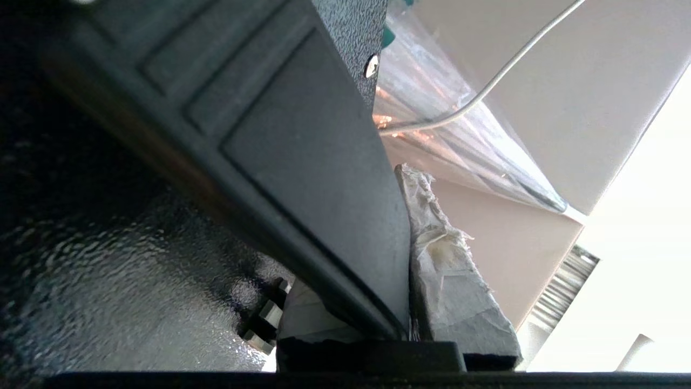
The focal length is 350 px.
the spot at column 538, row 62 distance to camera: 49.4 centimeters
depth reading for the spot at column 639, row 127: 48.2 centimeters
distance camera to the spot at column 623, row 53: 48.6 centimeters
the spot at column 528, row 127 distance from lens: 50.1 centimeters
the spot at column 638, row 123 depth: 48.3 centimeters
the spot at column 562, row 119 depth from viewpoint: 49.5 centimeters
